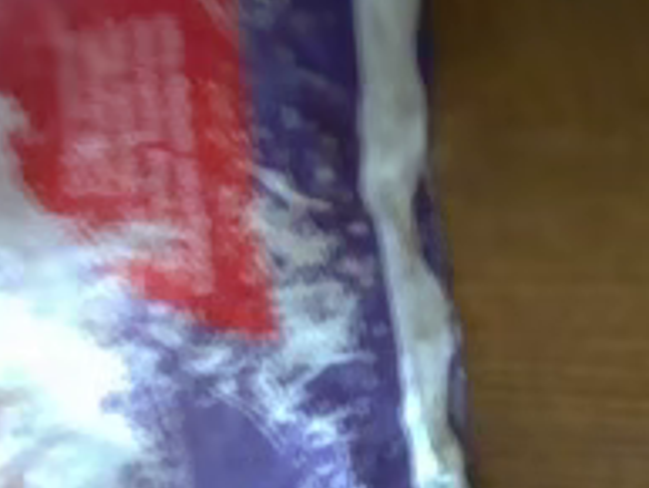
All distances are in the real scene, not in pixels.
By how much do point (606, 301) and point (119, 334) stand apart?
0.081 m

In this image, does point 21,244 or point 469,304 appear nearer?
point 21,244

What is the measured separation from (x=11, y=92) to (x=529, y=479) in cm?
10.9

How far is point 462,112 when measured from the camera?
0.192m

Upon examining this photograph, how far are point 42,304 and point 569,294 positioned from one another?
8.6 centimetres

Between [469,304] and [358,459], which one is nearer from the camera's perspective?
[358,459]

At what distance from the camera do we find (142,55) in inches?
6.06

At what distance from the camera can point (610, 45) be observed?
0.583 feet

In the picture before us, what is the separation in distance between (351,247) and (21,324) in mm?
50

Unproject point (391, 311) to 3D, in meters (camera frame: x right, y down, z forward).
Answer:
(0.010, 0.010, 0.160)

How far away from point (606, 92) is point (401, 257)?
0.047 meters

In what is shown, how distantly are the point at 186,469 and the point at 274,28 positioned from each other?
64 mm

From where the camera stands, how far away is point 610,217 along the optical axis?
0.181 meters

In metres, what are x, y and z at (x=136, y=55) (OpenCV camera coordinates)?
(-0.025, -0.026, 0.154)

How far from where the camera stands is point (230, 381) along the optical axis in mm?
156

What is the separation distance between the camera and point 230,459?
0.158 m

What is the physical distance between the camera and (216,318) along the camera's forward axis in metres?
0.155

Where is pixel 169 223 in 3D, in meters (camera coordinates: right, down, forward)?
(-0.021, -0.003, 0.155)

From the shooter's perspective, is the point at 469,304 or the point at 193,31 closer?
the point at 193,31

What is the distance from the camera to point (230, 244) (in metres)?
0.152

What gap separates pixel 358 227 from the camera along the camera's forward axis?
0.157 meters
